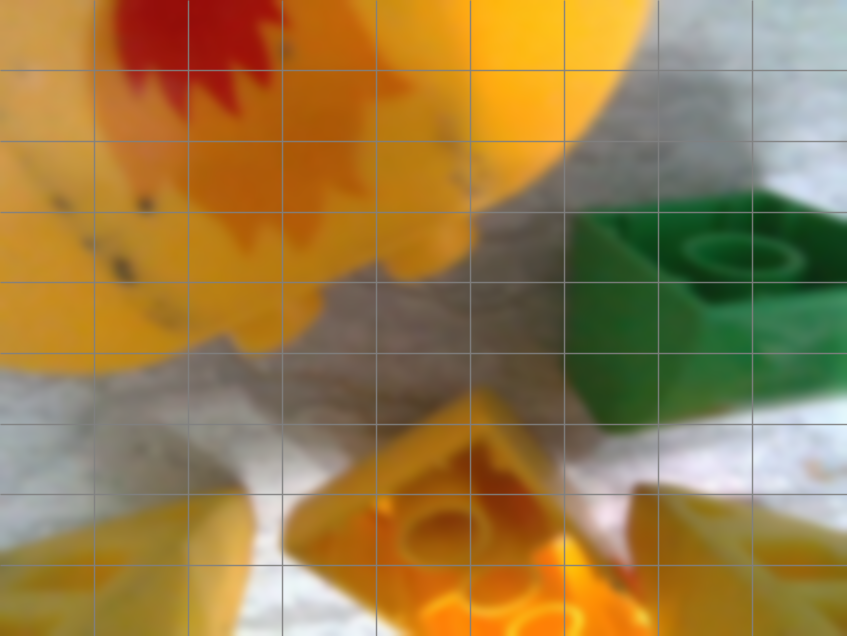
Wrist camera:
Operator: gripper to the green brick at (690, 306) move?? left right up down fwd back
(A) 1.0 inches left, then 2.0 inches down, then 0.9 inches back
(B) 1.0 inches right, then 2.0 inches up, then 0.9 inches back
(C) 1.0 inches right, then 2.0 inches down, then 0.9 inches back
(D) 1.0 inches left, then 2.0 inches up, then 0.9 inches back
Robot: B
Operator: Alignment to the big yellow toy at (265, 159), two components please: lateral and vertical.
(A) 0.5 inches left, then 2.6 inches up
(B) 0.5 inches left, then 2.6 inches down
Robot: A
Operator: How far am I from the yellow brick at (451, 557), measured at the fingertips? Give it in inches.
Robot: 0.7 inches
